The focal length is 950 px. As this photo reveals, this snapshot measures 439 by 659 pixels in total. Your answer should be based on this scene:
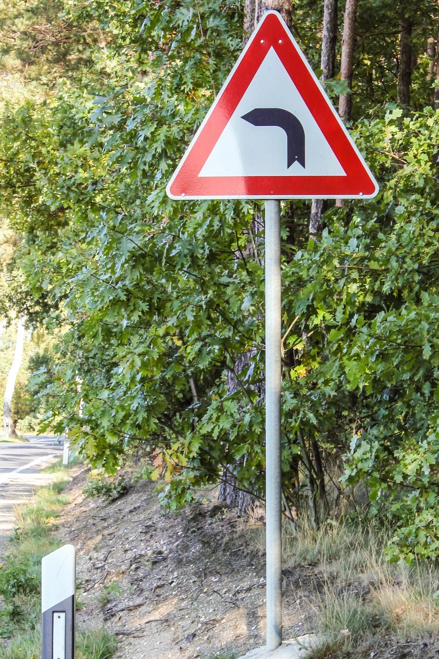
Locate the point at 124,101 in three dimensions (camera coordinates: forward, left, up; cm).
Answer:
(721, 71, 169)

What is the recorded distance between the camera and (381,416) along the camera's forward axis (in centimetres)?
606

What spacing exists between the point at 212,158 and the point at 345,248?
193 centimetres

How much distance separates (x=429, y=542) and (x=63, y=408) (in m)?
3.45

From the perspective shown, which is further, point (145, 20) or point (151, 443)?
point (151, 443)

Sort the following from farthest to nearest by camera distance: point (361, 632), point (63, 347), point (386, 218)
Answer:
point (63, 347), point (386, 218), point (361, 632)

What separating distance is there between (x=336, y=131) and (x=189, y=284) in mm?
2386

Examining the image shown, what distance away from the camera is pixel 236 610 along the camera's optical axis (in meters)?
5.75

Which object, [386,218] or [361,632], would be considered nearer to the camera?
[361,632]

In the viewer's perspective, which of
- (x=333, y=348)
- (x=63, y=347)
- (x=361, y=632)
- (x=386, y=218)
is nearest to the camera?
(x=361, y=632)

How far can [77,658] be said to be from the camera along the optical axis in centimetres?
567

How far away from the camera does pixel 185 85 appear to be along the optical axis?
21.0ft

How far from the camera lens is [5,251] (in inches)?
1080

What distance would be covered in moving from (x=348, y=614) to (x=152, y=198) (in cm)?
269

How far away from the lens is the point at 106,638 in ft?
19.9

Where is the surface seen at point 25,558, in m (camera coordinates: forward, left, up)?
(9.21, 1.91, -2.25)

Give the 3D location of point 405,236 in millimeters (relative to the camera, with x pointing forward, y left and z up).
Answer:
(5636, -1098, 548)

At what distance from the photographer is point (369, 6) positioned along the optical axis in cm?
1662

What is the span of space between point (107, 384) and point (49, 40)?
1355cm

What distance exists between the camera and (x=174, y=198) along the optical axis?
530cm

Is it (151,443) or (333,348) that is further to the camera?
(151,443)

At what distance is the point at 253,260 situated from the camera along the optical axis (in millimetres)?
6359

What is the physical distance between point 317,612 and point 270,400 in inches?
57.5
